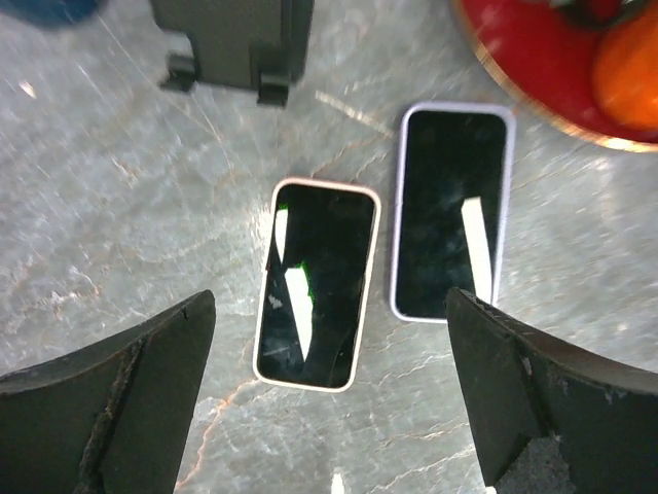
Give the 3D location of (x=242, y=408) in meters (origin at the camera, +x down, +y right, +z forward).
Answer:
(0.123, -0.072, 0.311)

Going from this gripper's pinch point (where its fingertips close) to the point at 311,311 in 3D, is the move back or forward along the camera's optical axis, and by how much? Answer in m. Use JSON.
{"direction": "forward", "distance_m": 0.139}

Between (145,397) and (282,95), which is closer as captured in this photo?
(145,397)

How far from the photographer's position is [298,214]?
0.28 meters

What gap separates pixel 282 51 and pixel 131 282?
19.9cm

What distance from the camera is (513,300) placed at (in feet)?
0.98

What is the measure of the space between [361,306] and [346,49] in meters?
0.18

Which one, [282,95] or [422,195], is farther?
[422,195]

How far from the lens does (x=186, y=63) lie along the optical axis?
0.22 metres

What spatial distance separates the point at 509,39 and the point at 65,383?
30.6 cm

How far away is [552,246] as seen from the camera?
0.962ft

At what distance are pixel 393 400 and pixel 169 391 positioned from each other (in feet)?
0.77

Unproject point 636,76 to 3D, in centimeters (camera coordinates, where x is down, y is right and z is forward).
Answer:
(-10.0, 17.5, 23.1)

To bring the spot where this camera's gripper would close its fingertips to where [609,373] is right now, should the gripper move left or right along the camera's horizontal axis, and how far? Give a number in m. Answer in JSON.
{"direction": "right", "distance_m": 0.052}

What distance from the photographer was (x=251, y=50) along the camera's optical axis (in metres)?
0.21

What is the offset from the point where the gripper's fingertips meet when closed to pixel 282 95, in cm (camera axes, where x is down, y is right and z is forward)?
(-10.4, -2.8, 7.6)

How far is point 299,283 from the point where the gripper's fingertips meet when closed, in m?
0.14

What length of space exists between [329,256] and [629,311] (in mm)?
230

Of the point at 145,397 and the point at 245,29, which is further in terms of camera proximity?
the point at 245,29

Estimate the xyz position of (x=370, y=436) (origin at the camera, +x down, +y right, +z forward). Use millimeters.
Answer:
(148, 28, 315)

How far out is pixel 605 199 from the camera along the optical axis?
28.8cm

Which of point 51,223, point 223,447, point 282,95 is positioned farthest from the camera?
point 223,447

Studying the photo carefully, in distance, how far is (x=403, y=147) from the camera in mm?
272

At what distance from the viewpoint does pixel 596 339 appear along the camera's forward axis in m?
0.30

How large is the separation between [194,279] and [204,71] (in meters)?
0.15

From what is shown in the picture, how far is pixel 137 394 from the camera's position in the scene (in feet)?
0.30

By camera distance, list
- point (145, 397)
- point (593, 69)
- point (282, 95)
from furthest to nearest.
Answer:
point (593, 69), point (282, 95), point (145, 397)
